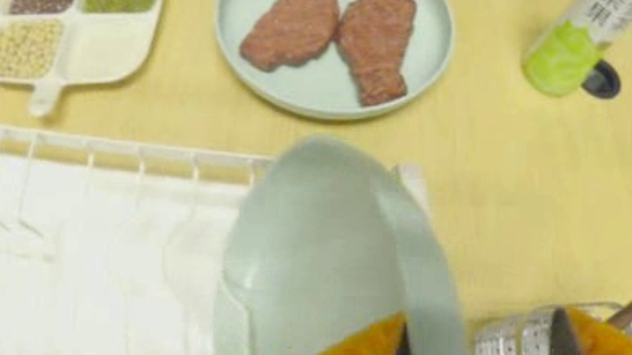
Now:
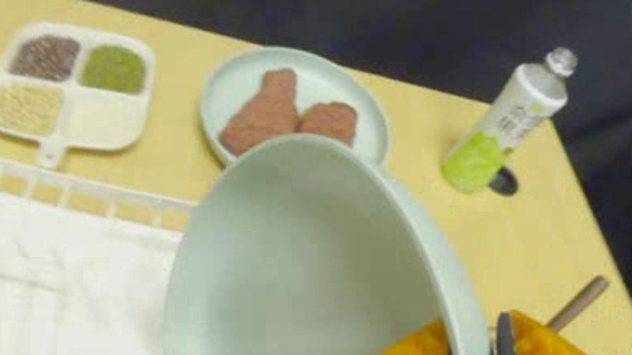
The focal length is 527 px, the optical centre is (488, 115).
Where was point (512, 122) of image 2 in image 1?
[606, 10]
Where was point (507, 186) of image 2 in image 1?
[605, 86]
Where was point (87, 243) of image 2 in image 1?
[85, 198]
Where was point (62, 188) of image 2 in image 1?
[61, 136]
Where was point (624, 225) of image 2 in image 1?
out of view
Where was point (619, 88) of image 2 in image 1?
out of view
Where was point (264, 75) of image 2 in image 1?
out of view
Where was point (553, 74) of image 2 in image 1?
out of view
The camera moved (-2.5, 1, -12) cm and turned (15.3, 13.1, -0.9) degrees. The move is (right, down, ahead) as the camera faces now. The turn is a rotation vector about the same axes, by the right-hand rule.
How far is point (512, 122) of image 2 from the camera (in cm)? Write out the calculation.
Match in image 1: (606, 10)
Lens distortion: too large to triangulate
Depth by eye ≈ 53.7 cm
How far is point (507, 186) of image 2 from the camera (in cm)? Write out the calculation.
Match in image 1: (605, 86)
Lens distortion: too large to triangulate
Depth by eye ≈ 65.5 cm
